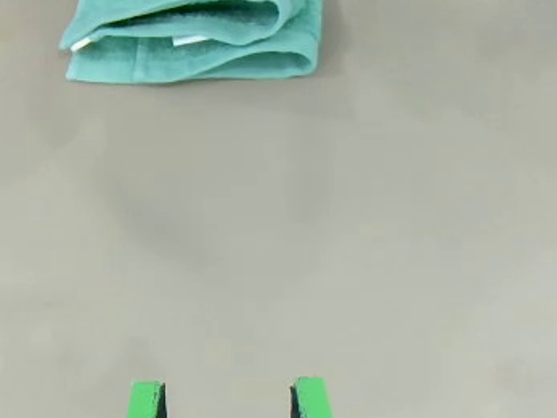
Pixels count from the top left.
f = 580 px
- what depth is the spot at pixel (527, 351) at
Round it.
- 36 centimetres, roughly.
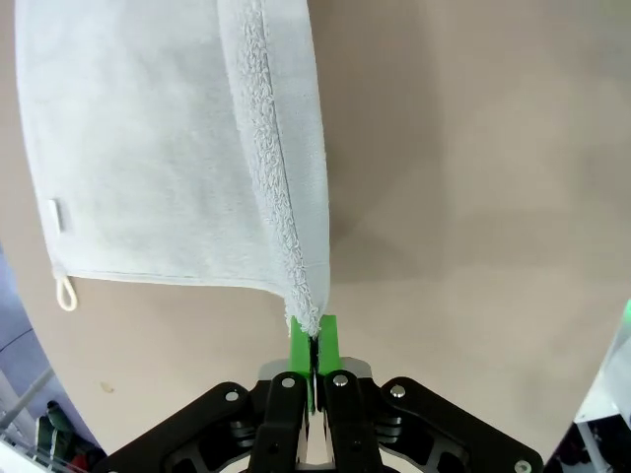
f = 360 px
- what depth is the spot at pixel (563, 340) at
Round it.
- 22 centimetres, roughly.
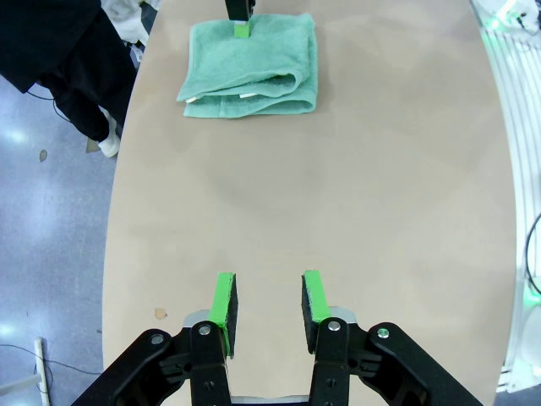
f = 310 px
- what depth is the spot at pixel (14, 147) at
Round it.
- 160 centimetres, roughly.
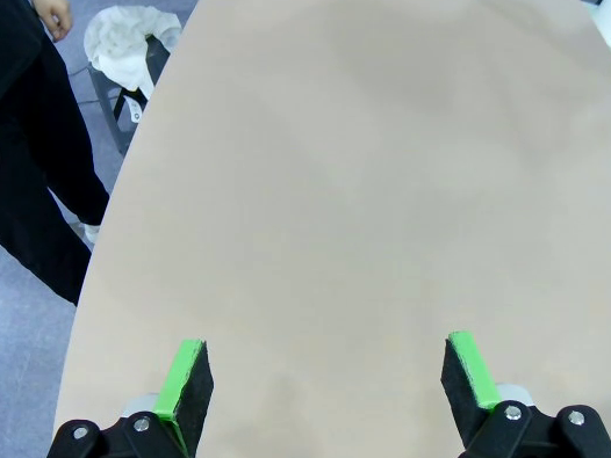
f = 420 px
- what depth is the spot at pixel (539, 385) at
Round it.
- 27 centimetres, roughly.
